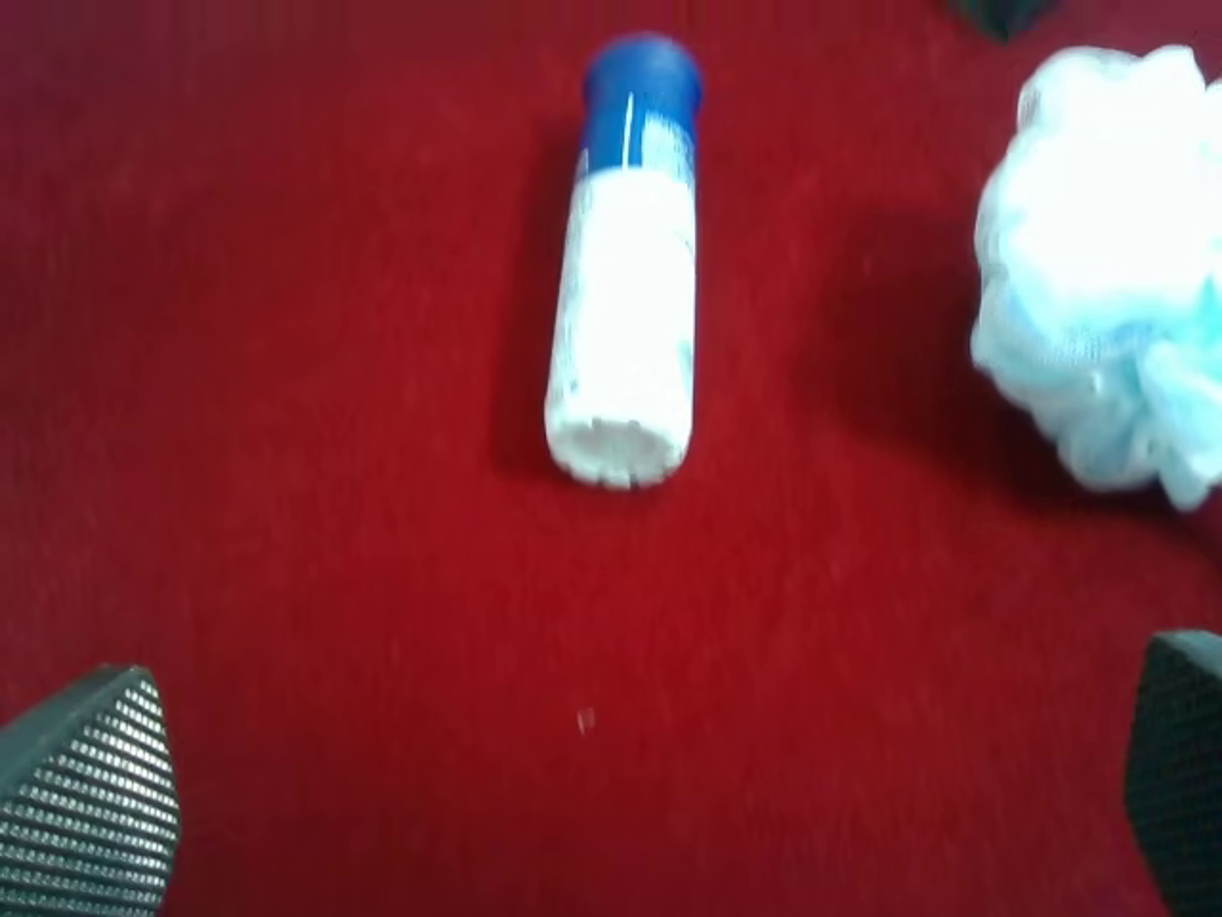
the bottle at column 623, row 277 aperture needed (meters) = 0.048
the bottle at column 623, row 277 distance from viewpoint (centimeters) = 39.9
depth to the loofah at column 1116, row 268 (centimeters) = 35.2
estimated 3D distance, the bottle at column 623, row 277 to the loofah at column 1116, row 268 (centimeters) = 15.5
